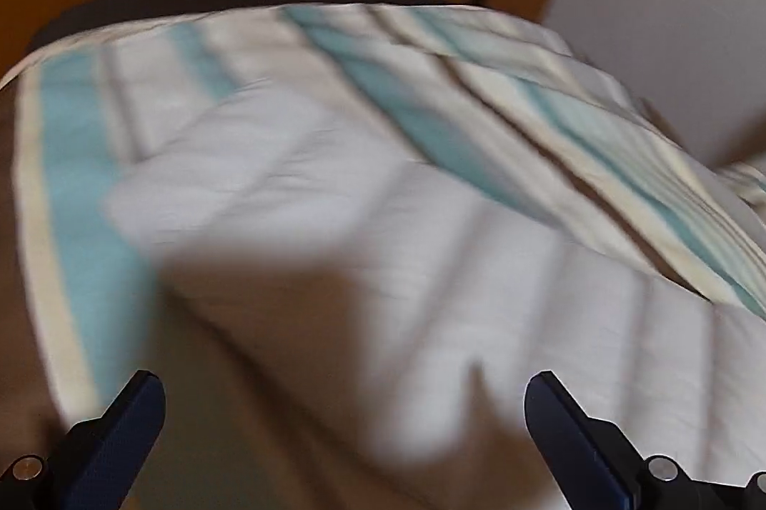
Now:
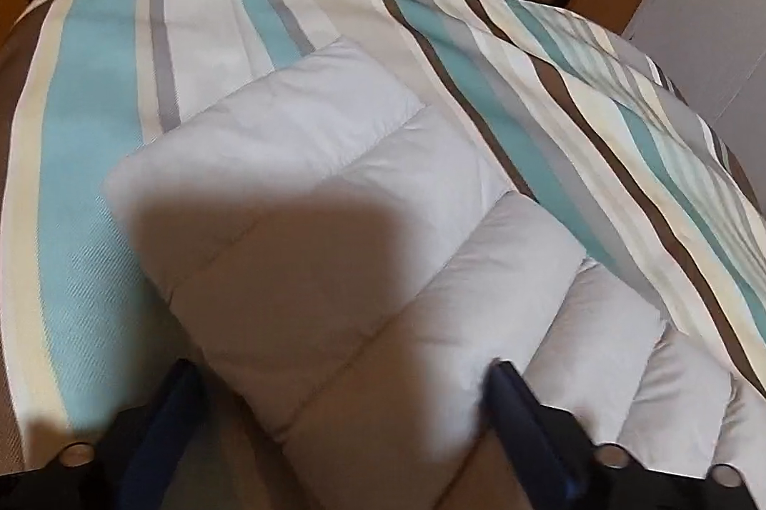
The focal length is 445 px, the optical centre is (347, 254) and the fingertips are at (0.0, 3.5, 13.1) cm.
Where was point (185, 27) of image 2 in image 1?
[139, 82]
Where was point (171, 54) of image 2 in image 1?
[133, 105]
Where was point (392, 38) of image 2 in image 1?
[307, 62]
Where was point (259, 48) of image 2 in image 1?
[200, 90]
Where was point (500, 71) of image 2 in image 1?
[402, 72]
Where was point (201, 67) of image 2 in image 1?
[158, 111]
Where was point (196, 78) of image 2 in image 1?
[156, 120]
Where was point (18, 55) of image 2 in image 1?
[3, 124]
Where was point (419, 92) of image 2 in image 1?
[329, 102]
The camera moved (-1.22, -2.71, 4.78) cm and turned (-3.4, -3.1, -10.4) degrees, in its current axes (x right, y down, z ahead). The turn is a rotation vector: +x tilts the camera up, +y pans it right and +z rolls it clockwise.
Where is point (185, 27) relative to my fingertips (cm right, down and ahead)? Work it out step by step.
Same point in image 1: (139, 82)
Lens distortion: too large to triangulate
Depth: about 21.1 cm
Right of the camera: about -9.0 cm
Down from the camera: about -12.6 cm
From the fingertips = (right, down, depth) - fingertips = (-9.0, -12.6, 21.1) - (0.0, 3.5, 13.1) = (-9.0, -16.1, 8.0) cm
Between the fingers? no
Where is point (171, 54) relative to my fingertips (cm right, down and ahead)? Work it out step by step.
Same point in image 1: (133, 105)
Lens distortion: too large to triangulate
Depth: about 19.4 cm
Right of the camera: about -8.8 cm
Down from the camera: about -10.0 cm
From the fingertips = (right, down, depth) - fingertips = (-8.8, -10.0, 19.4) - (0.0, 3.5, 13.1) = (-8.8, -13.5, 6.3) cm
Between the fingers? no
